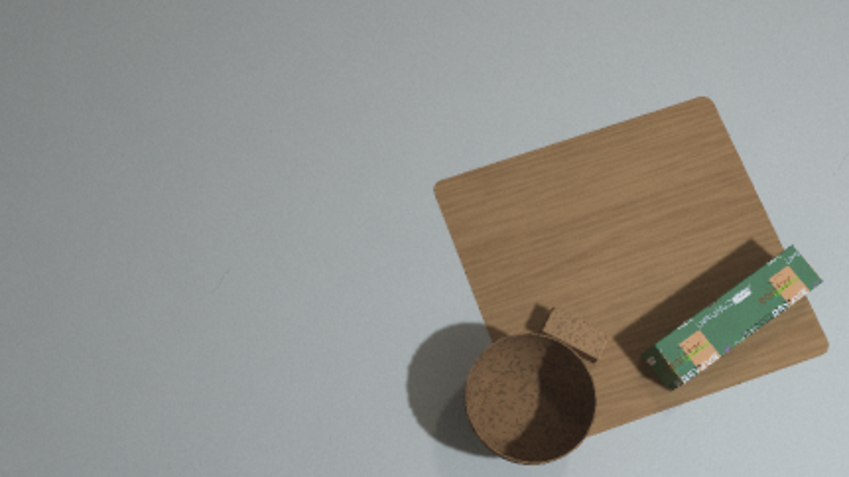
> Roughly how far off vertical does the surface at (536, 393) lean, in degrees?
about 90 deg
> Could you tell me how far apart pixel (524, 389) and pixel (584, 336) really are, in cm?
about 6.7 centimeters
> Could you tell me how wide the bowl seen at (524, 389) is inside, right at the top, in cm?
about 10.2 centimeters
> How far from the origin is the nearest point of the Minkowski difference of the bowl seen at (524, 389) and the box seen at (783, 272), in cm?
about 6.3 centimeters
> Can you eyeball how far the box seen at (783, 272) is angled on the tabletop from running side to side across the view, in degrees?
about 36 deg
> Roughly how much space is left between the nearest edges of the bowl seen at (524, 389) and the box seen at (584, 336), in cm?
about 1.7 centimeters
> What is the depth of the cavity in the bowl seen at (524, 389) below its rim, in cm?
about 5.1 centimeters
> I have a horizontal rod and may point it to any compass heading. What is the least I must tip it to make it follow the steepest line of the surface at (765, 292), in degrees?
about 0 deg
